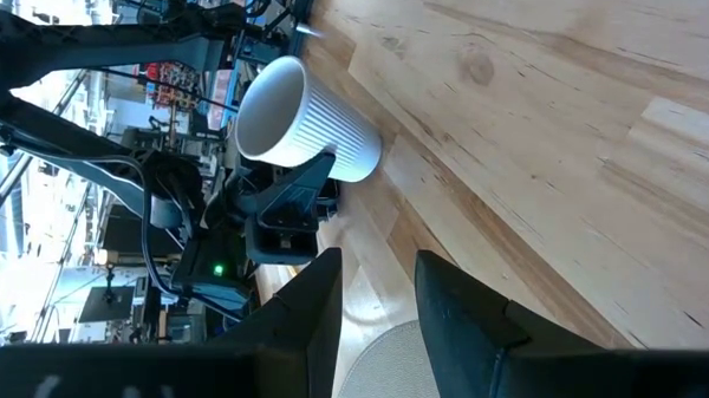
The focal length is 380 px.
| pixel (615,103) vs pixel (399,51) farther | pixel (399,51) |
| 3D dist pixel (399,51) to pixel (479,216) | 0.184 m |
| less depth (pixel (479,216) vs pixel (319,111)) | pixel (479,216) |
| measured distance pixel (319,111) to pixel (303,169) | 0.050 m |
